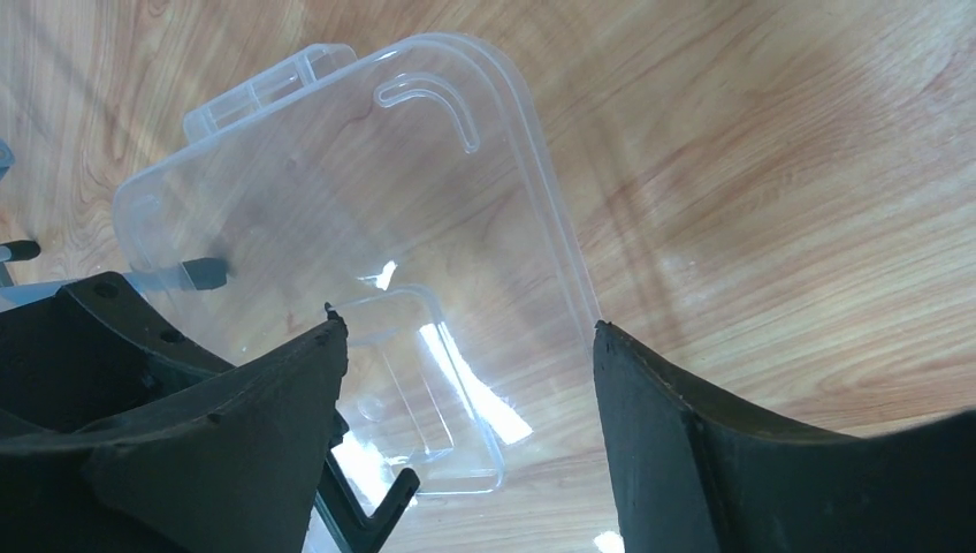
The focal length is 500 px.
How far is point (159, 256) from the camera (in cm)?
34.2
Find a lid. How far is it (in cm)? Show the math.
Position in the image: (357, 181)
Edge pixels: (232, 89), (523, 367)
Size in pixels = √((523 - 232)² + (367 - 89)²) = 402 px
True size ≈ 18.8 cm
Depth = focal length · true size / size in pixels = 500 · 18.8 / 402 = 23.4 cm
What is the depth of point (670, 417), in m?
0.083
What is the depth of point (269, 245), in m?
0.277
